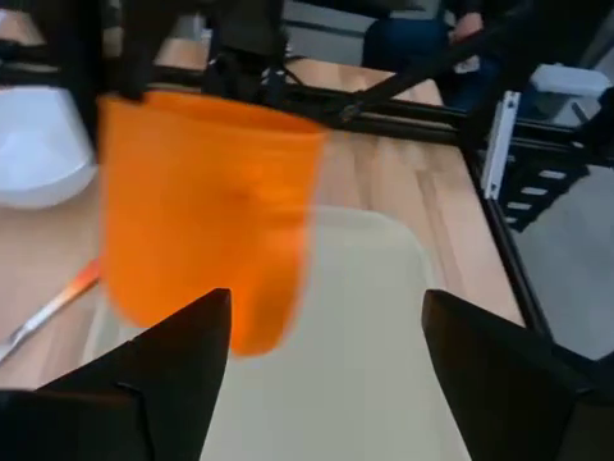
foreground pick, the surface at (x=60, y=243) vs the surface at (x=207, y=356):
surface at (x=207, y=356)
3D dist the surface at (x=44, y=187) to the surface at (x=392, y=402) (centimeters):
40.5
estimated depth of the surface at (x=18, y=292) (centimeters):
38.9
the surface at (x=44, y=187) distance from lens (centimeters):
39.6
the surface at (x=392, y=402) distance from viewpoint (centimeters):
40.8
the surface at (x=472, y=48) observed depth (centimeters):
55.5
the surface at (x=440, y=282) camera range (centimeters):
51.1
